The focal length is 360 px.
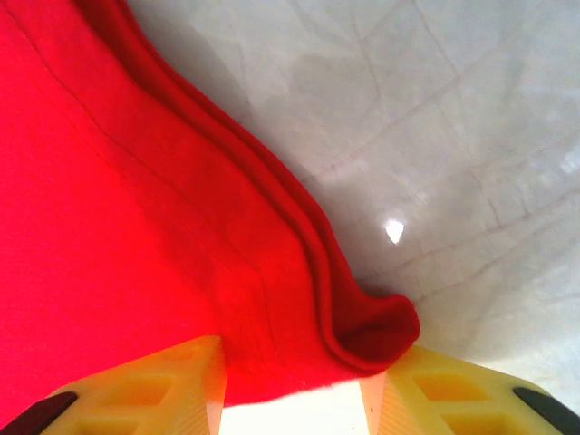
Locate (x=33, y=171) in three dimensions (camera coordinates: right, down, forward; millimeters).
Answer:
(-56, -10, 77)

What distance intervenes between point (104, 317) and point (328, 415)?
0.08 m

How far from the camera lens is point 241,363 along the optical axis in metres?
0.09

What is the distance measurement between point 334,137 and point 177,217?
3.6cm

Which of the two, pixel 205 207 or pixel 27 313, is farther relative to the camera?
pixel 27 313

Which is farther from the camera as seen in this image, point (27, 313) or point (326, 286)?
point (27, 313)

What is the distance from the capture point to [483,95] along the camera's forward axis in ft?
0.17

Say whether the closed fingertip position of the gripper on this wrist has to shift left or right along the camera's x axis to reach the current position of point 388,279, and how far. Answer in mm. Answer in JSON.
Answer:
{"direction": "right", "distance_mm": 21}

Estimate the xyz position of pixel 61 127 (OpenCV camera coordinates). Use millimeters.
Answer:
(-45, -18, 70)

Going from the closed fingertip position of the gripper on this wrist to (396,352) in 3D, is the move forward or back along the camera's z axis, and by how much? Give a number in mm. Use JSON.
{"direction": "back", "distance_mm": 19}

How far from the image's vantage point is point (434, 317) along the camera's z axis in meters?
0.08

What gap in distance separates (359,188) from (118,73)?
0.155 ft

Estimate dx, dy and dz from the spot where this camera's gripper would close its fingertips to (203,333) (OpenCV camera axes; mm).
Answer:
(-22, -6, -3)

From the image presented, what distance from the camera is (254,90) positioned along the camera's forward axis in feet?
0.20

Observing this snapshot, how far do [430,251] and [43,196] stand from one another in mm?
85

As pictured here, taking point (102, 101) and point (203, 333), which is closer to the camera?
point (102, 101)

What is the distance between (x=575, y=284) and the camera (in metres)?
0.07

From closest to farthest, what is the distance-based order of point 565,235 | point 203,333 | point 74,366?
point 565,235
point 203,333
point 74,366

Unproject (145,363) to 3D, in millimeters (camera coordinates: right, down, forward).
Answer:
(-29, 30, 74)

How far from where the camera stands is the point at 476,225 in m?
0.07

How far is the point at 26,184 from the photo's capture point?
80 mm

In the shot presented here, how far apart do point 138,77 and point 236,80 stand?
0.69 inches

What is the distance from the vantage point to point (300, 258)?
0.07m

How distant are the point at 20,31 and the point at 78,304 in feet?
0.22

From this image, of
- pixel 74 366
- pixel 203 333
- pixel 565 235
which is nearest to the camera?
pixel 565 235

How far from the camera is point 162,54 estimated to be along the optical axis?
63 millimetres

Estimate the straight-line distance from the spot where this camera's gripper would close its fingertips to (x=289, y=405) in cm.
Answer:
4.2
